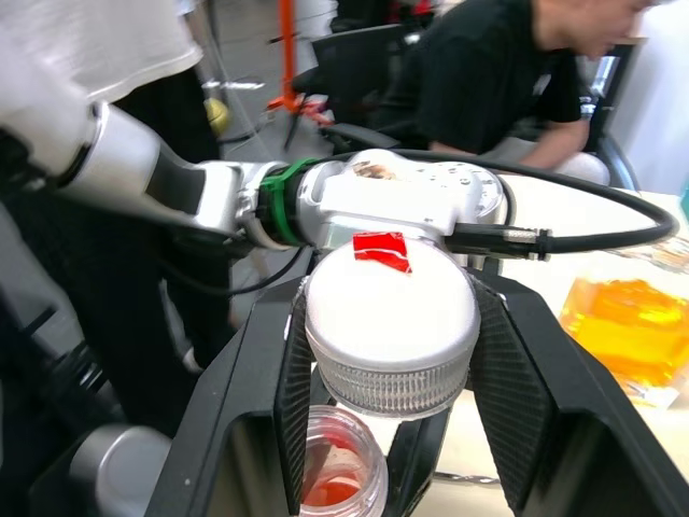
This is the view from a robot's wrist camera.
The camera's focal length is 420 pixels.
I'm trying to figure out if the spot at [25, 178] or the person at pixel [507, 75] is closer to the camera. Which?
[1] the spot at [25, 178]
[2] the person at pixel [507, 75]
[1] the spot at [25, 178]
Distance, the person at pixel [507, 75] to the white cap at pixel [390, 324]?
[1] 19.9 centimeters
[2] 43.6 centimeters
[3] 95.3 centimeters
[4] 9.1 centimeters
[3] 95.3 centimeters
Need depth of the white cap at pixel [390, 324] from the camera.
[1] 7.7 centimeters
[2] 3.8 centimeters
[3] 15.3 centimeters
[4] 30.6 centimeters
[1] 7.7 centimeters
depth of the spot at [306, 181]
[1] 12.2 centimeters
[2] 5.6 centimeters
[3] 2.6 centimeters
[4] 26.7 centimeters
[4] 26.7 centimeters
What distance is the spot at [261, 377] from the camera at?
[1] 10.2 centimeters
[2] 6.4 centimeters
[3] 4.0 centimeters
[2] 6.4 centimeters
